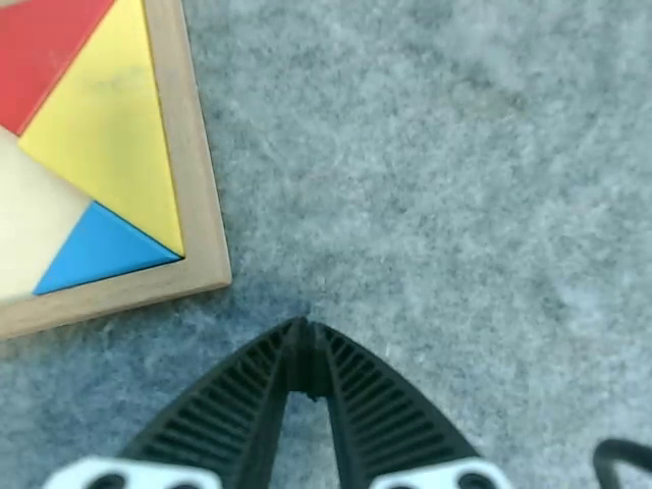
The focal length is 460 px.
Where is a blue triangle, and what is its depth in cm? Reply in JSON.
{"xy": [105, 247], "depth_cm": 13.7}
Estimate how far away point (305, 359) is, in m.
0.115
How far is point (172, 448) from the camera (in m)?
0.080
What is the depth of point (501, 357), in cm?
12.6
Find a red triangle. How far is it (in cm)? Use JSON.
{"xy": [44, 33], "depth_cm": 15.0}
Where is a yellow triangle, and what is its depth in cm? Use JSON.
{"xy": [96, 131], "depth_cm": 14.2}
